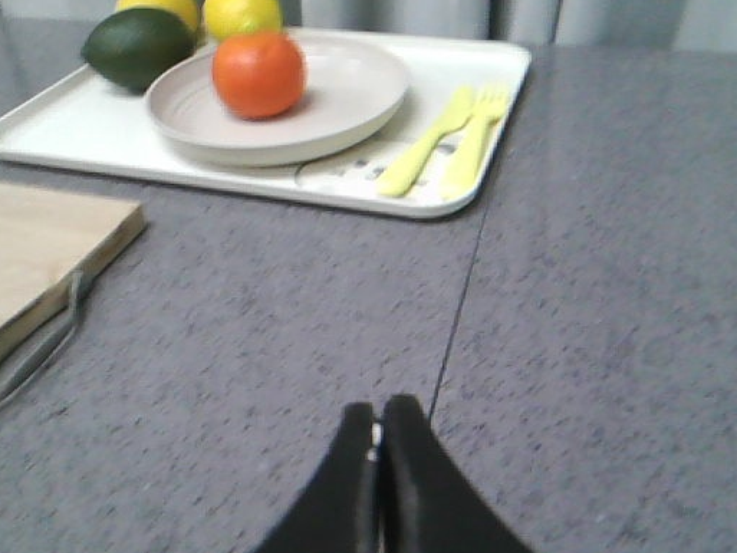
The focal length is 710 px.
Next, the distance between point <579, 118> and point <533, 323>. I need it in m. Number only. 0.247
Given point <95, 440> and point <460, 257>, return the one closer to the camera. point <95, 440>
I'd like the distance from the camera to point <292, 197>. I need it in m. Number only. 0.460
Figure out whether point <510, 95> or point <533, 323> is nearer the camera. point <533, 323>
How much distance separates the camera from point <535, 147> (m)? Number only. 0.512
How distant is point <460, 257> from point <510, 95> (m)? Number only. 0.206
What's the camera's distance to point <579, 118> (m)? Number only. 0.544
